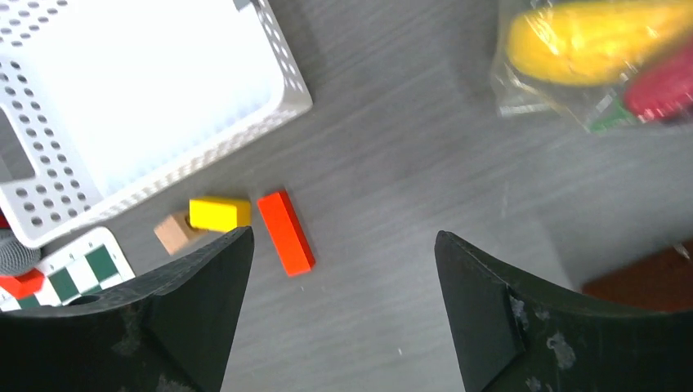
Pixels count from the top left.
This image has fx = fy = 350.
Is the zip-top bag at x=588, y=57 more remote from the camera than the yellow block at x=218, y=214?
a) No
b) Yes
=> a
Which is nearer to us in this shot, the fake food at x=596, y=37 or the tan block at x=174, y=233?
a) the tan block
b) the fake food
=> b
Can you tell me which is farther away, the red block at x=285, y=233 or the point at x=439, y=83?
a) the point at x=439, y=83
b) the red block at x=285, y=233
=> b
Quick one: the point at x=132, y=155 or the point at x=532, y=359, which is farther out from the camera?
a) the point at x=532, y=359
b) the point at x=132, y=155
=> b
